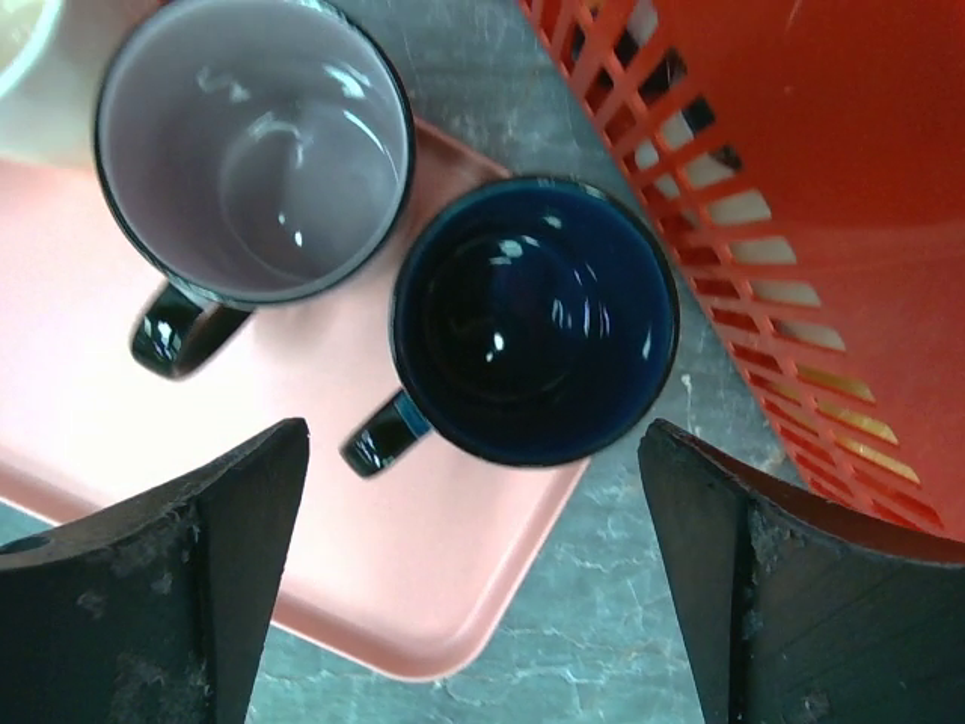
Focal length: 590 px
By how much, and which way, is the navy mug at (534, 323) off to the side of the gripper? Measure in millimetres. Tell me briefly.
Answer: From here, 26 mm to the right.
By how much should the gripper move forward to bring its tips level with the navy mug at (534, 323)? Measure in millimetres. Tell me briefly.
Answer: The navy mug at (534, 323) is 90 mm ahead.
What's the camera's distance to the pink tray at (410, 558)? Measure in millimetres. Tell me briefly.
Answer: Approximately 270 mm.
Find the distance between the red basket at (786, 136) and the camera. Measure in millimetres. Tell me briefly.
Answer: That's 133 mm.
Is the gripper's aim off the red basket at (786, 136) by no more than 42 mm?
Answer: no
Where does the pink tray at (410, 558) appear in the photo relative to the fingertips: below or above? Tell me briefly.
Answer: The pink tray at (410, 558) appears below the fingertips in the photo.
